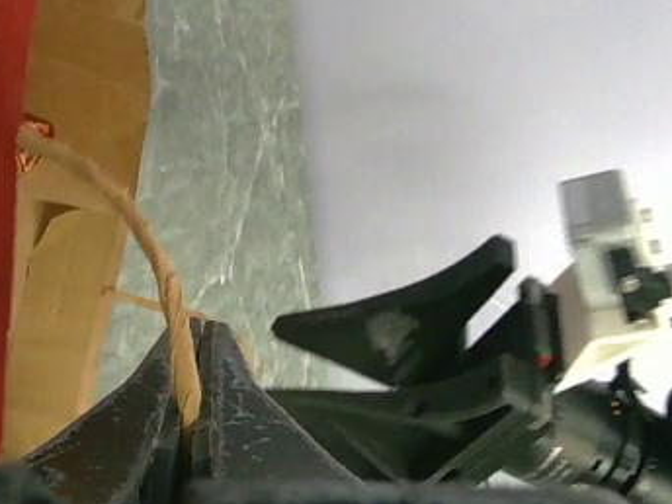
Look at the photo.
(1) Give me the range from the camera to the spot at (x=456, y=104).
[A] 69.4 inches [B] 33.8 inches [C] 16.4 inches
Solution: B
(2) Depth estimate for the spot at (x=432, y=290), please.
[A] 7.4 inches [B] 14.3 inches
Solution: B
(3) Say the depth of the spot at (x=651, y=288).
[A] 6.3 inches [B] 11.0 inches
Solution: B
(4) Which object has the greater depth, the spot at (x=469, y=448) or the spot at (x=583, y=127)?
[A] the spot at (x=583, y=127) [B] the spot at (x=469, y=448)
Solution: A
